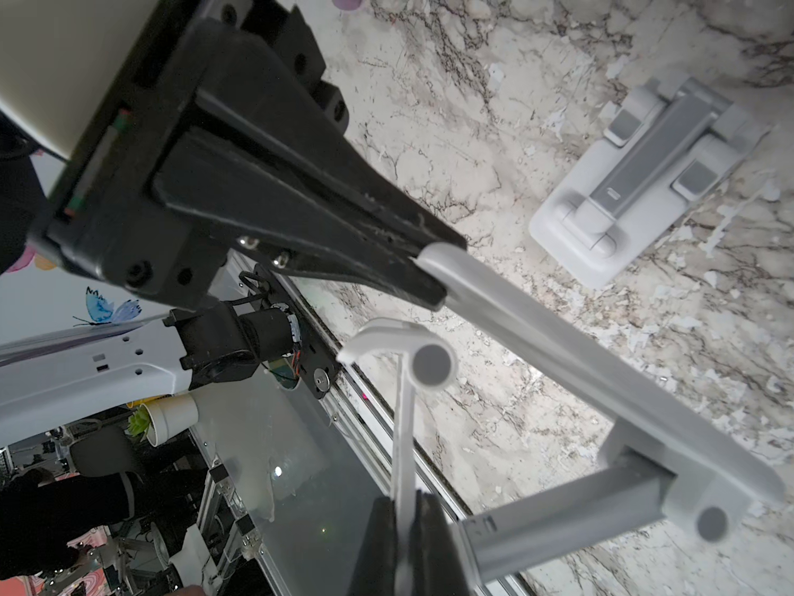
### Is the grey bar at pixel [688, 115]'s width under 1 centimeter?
no

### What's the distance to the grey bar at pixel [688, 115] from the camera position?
7.4 inches

